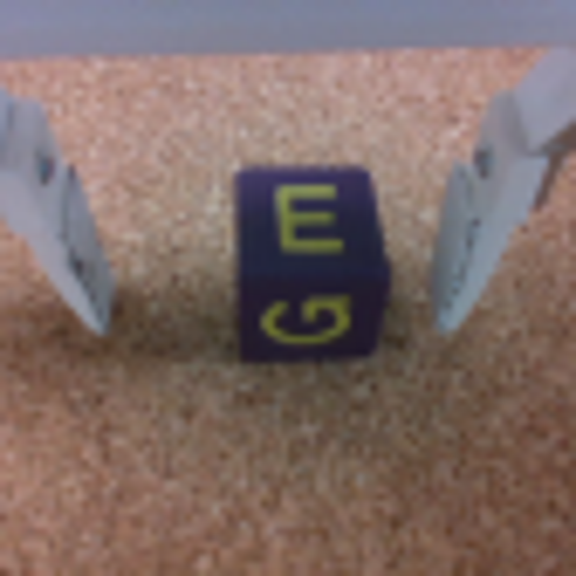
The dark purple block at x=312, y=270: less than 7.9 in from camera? yes
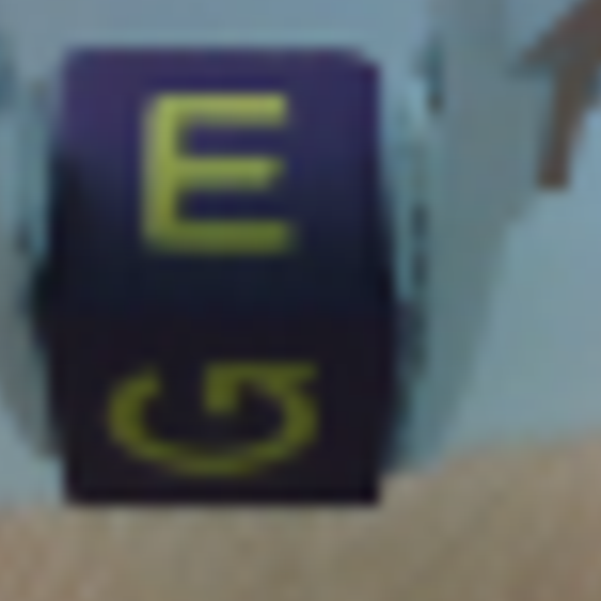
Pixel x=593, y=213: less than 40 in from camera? yes
